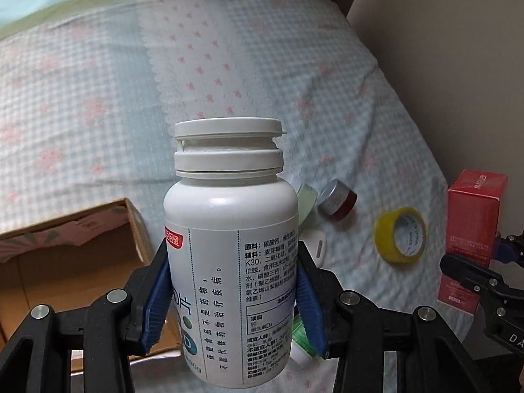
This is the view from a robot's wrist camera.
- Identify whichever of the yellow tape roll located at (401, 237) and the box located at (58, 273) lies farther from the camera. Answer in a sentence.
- Comparing how far the yellow tape roll located at (401, 237) and the box located at (58, 273) are from the camera, the farther is the yellow tape roll.
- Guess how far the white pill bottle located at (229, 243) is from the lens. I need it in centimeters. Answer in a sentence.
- The white pill bottle located at (229, 243) has a depth from the camera of 7.5 centimeters.
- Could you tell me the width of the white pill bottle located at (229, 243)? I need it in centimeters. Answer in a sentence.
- To grasp the white pill bottle located at (229, 243), the gripper must open about 4.3 centimeters.
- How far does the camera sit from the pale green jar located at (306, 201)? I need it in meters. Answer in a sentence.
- The pale green jar located at (306, 201) appears at a camera distance of 0.344 meters.
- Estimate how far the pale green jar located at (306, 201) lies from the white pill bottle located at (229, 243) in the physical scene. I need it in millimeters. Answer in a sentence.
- The Euclidean distance from the white pill bottle located at (229, 243) to the pale green jar located at (306, 201) measures 285 millimeters.
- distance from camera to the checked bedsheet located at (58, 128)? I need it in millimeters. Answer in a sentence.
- Looking through the camera, the checked bedsheet located at (58, 128) is about 369 millimeters away.
